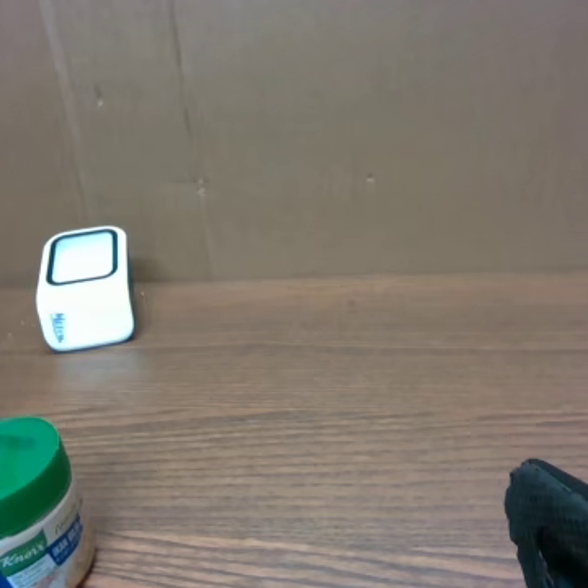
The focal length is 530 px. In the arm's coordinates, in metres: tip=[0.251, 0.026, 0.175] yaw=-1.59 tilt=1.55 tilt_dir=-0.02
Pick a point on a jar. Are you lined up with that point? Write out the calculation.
Jar: pixel (35, 549)
Going straight down, the gripper lands: below the picture
Error right in the picture ≈ -0.124 m
Error up in the picture ≈ 0.108 m
Picture right, in the arm's axes = (cos(yaw), sin(yaw)) = (cos(-1.59), sin(-1.59)) = (-0.019, -1.000)
Picture up, in the arm's axes = (-sin(yaw), cos(yaw)) = (1.000, -0.019)
Move = error right × picture right + error up × picture up = -0.124 × (-0.019, -1.000) + 0.108 × (1.000, -0.019) = (0.110, 0.122) m
Goal = tip + move = (0.251, 0.026) + (0.110, 0.122) = (0.361, 0.148) m
Length of the move = √(0.110² + 0.122²) = 0.164 m
Lined up (within 0.02 m)? 0.164 ≥ 0.02, so no
